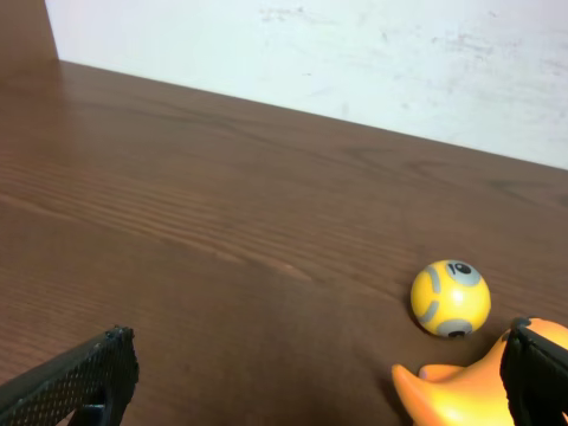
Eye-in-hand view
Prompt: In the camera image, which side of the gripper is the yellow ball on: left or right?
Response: Right.

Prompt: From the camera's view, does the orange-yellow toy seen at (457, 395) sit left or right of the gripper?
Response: Right.

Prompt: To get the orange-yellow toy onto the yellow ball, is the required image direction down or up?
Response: Up.

